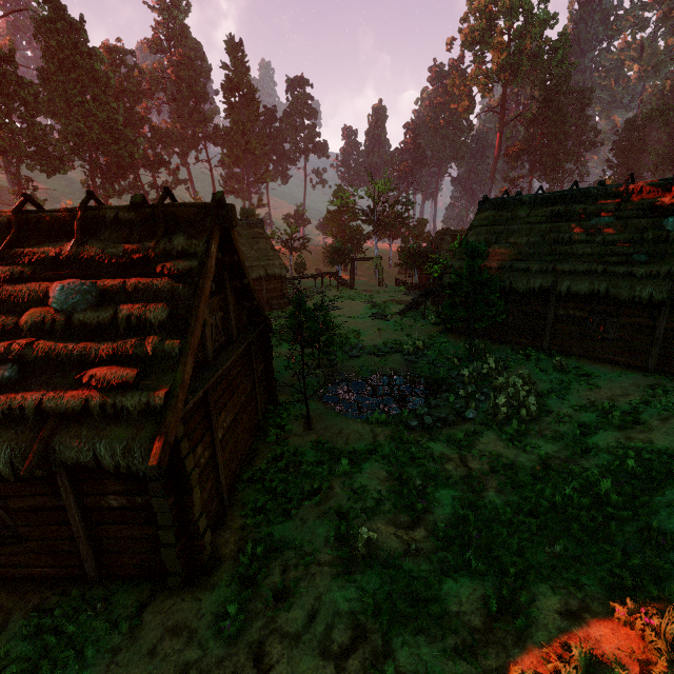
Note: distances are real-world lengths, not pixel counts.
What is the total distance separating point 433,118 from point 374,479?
82914 millimetres

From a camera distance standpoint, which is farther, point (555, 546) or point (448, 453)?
point (448, 453)

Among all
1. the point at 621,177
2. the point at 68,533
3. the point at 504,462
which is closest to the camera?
the point at 68,533

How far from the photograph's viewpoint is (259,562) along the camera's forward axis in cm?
729

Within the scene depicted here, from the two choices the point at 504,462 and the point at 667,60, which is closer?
the point at 504,462

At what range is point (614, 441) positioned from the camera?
32.4 feet

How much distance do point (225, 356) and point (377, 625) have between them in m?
6.96

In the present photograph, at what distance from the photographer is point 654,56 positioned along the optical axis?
6975 centimetres

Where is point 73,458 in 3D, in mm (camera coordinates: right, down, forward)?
(-4654, 2146, 5945)

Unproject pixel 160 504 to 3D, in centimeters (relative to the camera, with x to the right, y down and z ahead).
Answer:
(-330, 315, 631)

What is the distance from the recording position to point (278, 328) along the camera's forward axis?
24.2 m

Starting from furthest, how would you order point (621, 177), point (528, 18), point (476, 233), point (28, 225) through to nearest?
point (621, 177) → point (528, 18) → point (476, 233) → point (28, 225)

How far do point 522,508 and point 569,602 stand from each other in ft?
8.99

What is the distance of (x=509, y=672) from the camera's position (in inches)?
185

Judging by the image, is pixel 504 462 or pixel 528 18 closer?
pixel 504 462

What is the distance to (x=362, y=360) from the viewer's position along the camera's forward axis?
19.4 m

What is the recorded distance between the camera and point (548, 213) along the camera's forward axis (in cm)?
1812

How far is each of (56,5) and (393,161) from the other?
54.0 m

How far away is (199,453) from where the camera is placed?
7562 mm

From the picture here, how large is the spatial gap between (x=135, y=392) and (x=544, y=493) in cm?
945

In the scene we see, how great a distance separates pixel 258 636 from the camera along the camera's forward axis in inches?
231

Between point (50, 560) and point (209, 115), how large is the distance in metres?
65.9

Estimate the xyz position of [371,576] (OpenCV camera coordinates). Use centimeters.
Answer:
(67, 469, 660)
